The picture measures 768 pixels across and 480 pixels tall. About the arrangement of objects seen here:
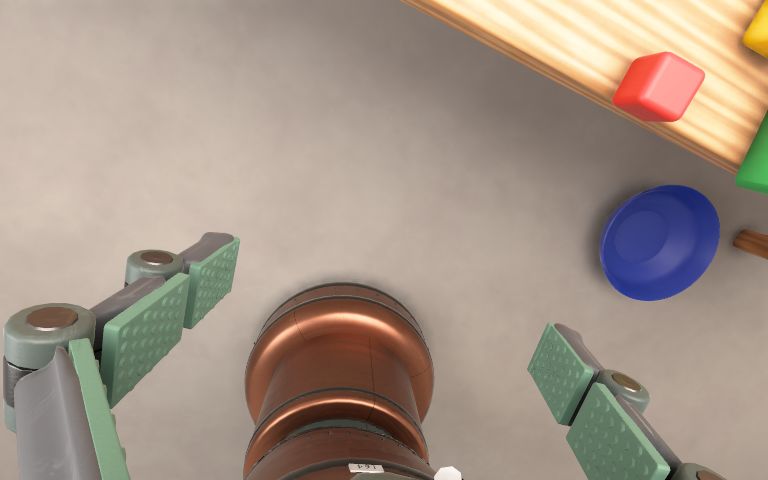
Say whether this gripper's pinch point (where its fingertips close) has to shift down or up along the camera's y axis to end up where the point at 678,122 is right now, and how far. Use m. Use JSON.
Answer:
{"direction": "up", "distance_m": 0.151}

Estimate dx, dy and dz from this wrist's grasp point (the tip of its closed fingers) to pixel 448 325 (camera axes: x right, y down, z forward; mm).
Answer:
(198, 237, 1118)

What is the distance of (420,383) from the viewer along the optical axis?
1.107 m

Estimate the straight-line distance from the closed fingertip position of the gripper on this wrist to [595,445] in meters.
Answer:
0.083

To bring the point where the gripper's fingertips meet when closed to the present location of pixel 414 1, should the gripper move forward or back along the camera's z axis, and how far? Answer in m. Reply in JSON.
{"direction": "forward", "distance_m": 0.234}

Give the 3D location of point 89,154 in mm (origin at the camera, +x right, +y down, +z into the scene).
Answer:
(-766, -222, 1080)

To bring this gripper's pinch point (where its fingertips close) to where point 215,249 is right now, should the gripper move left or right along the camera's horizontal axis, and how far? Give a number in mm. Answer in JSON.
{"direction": "left", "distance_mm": 63}

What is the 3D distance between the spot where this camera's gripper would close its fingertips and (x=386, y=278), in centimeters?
106.4

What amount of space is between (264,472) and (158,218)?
31.77 inches

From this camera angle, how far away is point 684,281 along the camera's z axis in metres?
1.214

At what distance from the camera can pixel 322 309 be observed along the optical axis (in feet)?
3.454

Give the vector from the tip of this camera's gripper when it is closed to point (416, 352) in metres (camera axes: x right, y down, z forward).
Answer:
(0.083, 0.267, 0.920)

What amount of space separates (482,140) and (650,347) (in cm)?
89.7

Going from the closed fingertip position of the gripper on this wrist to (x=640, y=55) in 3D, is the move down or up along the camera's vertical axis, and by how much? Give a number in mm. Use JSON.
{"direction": "up", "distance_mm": 211}

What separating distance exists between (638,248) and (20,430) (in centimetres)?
143.9

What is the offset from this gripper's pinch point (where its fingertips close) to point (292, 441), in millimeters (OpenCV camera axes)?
(-150, 297, 500)

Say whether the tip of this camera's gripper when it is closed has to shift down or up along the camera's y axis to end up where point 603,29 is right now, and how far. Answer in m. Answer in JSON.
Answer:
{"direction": "up", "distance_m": 0.232}

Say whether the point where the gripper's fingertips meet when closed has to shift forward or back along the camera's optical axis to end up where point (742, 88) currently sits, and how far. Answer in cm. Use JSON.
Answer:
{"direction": "forward", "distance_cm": 25.5}

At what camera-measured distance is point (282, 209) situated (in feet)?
3.783

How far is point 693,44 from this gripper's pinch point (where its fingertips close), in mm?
446
